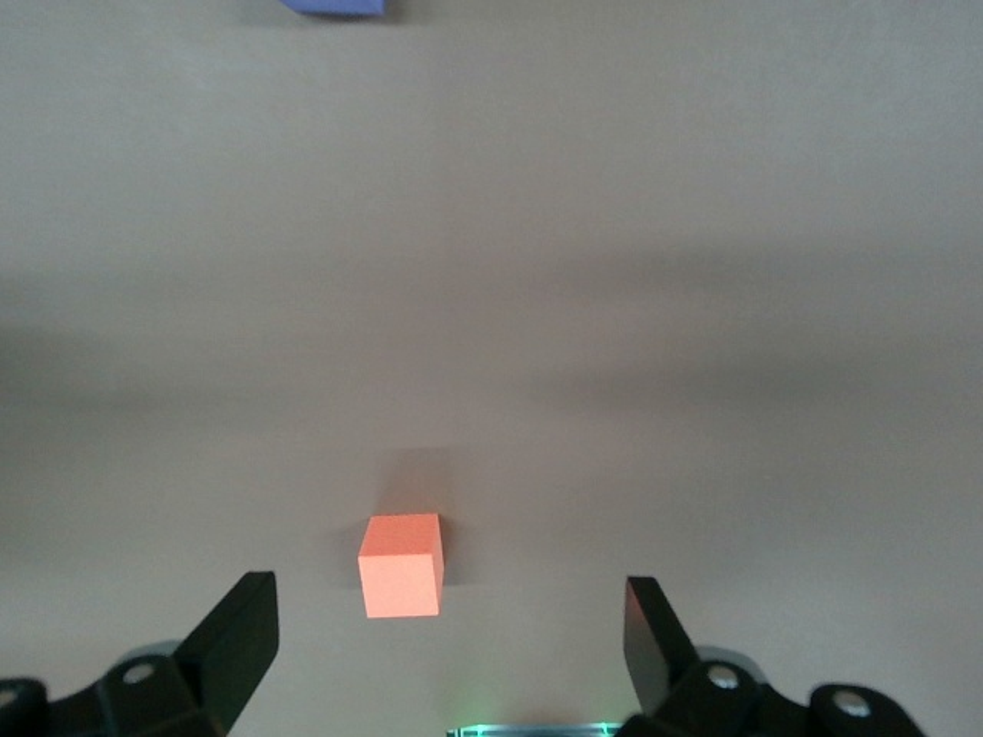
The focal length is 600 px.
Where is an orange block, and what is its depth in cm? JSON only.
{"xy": [401, 556], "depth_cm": 47.8}
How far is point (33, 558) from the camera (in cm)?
54.0
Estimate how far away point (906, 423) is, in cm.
50.7
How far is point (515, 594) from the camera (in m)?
0.566
